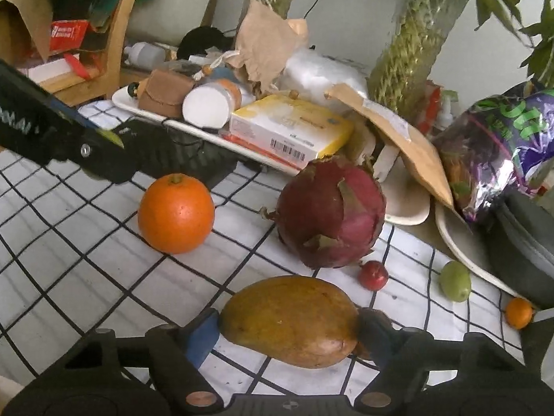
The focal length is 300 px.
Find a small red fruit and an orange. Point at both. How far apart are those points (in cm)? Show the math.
Small red fruit: at (373, 275), depth ≈ 20.5 cm
Orange: at (175, 216), depth ≈ 16.4 cm
Offset across the image ≈ 13.2 cm
Depth offset = 20.5 - 16.4 = 4.1 cm
Total distance = sqrt(offset across the image^2 + depth offset^2) = sqrt(13.2^2 + 4.1^2) = 13.8 cm
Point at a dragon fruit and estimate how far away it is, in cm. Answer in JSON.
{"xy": [329, 212], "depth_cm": 17.4}
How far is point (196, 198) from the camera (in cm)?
17.1
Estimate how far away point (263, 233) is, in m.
0.225
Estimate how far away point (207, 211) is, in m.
0.178
